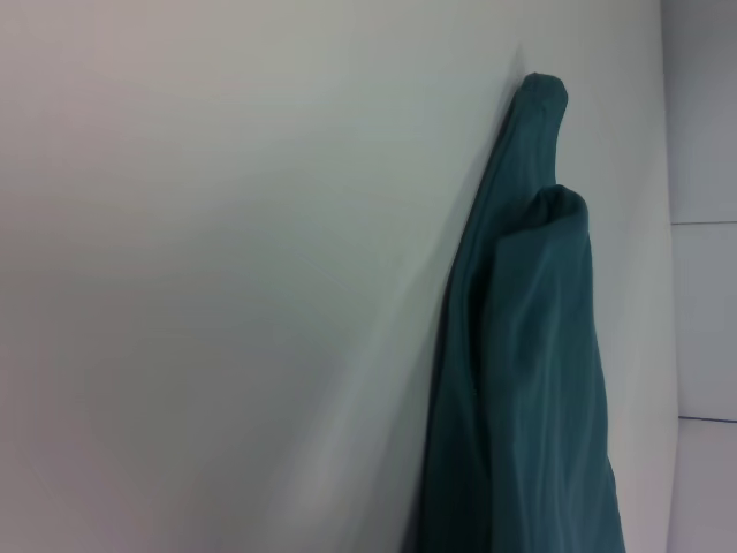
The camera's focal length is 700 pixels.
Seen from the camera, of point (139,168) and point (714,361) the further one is point (714,361).
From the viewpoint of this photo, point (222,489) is 12.2 centimeters away.
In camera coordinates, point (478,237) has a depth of 23.2 centimeters.
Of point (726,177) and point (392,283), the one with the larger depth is point (726,177).
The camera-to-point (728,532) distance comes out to 98.0 centimeters.
